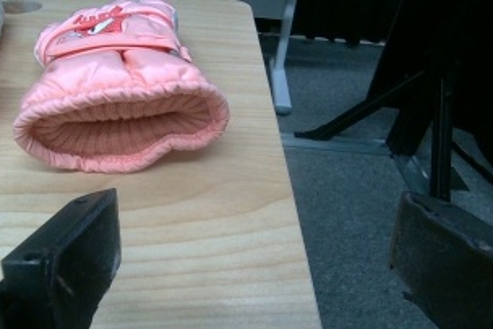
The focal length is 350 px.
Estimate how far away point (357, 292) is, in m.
0.853
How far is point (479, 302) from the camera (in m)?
0.066
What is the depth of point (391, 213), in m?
1.068
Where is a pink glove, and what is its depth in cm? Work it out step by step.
Pixel: (124, 104)
Opposite edges: (15, 124), (190, 61)
Apparent size = √((190 - 15)² + (124 - 61)²) = 186 px
Physical size ≈ 8.4 cm
Depth = focal length · physical size / apparent size = 350 · 8.4 / 186 = 15.8 cm
